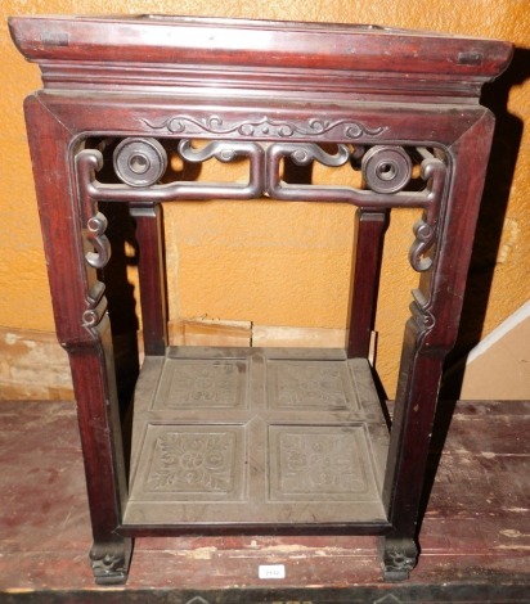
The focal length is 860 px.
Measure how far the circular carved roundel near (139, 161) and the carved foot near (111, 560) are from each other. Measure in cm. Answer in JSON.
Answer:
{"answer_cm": 51.6}
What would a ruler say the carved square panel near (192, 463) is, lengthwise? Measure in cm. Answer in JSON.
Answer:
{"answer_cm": 14.6}
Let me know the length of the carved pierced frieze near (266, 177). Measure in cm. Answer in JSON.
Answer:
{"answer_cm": 38.2}
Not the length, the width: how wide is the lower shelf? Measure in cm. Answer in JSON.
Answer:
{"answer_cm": 36.3}
